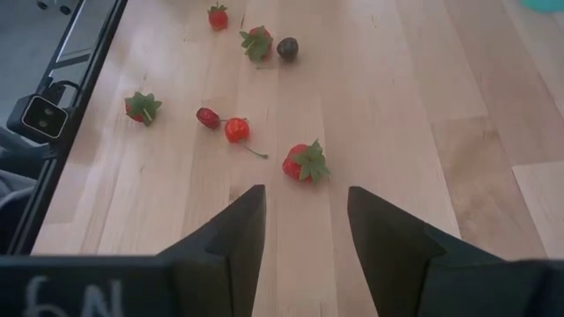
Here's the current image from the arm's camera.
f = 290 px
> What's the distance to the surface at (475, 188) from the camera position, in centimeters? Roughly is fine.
22
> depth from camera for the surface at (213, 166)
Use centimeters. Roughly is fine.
29
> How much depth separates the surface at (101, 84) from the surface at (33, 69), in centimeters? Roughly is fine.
178
